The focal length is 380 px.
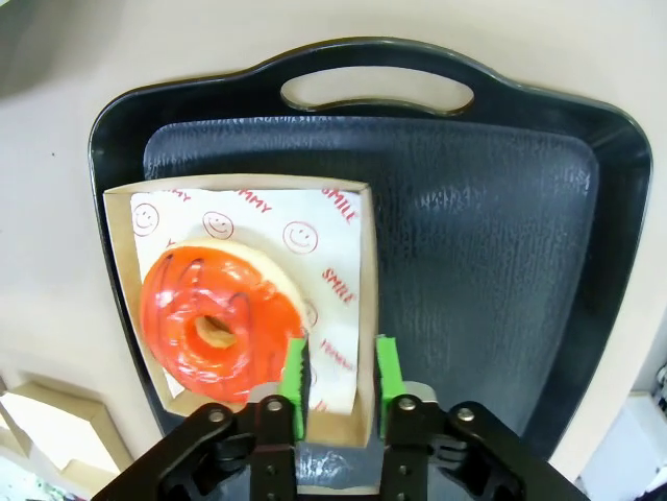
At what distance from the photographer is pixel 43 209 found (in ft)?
0.673

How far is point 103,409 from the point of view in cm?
27.6

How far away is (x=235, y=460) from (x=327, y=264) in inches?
4.16

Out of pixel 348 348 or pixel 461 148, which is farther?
pixel 348 348

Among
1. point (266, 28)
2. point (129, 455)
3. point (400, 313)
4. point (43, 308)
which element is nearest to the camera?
point (266, 28)

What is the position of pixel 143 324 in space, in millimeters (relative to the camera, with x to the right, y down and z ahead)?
(-100, 34, 179)

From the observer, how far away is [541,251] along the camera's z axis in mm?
189

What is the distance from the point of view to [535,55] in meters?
0.152

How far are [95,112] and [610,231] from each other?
299mm

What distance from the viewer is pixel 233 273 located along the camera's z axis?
163mm

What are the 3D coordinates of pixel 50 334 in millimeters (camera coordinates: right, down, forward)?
(-239, 63, 251)

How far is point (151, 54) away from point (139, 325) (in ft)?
0.481

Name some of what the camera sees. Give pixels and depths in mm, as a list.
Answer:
- loaded box (120,262): 174 mm
- red donut (220,318): 168 mm

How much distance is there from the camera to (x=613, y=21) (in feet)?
0.445

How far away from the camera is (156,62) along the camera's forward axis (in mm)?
166

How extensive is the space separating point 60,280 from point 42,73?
0.481ft

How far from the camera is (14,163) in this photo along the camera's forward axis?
0.193 metres

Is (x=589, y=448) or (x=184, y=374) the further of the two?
(x=589, y=448)
